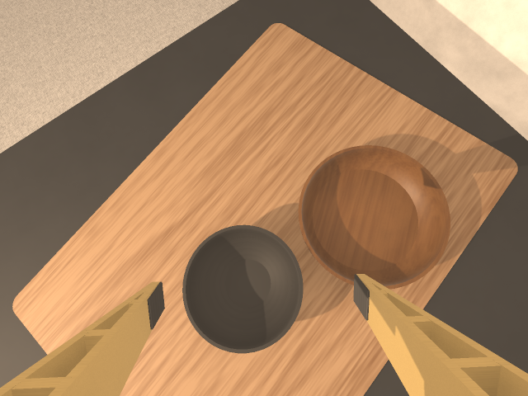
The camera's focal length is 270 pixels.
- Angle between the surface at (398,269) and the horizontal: 49°
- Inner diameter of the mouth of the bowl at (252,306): 106 mm
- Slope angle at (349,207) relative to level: 0°
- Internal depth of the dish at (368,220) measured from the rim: 28 mm
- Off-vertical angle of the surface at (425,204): 36°
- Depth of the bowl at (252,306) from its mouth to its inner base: 39 mm
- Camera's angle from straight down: 15°
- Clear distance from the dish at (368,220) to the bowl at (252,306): 16 mm
